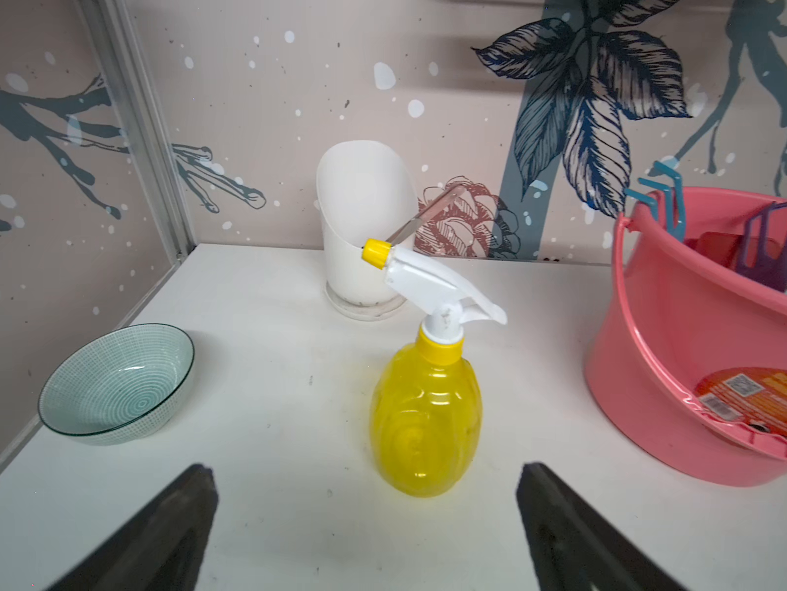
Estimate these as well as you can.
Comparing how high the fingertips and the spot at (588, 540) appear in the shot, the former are higher.
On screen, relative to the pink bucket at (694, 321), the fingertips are lower.
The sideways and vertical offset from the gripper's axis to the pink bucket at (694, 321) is 22.3 centimetres to the right and 3.3 centimetres down.
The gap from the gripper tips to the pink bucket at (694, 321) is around 26.0 centimetres.
